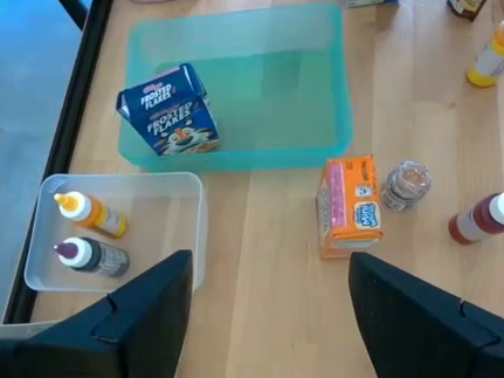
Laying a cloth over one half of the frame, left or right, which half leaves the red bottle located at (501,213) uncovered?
left
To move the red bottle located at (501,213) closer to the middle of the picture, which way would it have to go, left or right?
left
